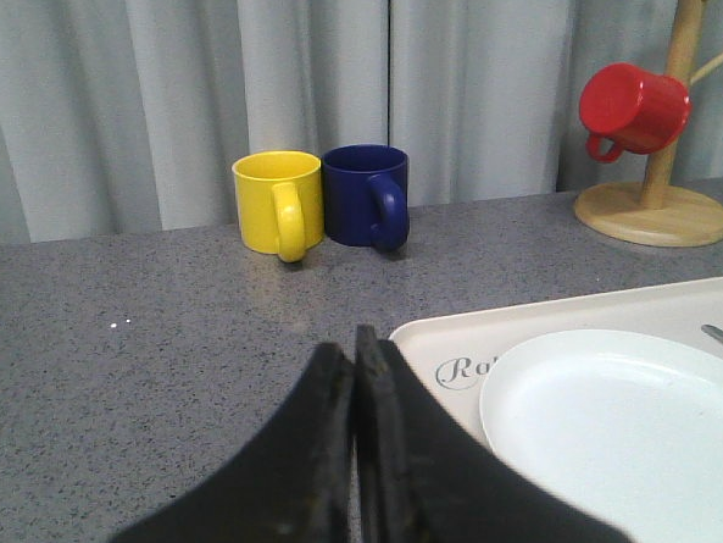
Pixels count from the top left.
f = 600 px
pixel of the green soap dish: Green soap dish not found
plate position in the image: x=619, y=420
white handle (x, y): No white handle in this image
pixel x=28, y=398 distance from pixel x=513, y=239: 446 millimetres
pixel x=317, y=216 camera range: 600 millimetres
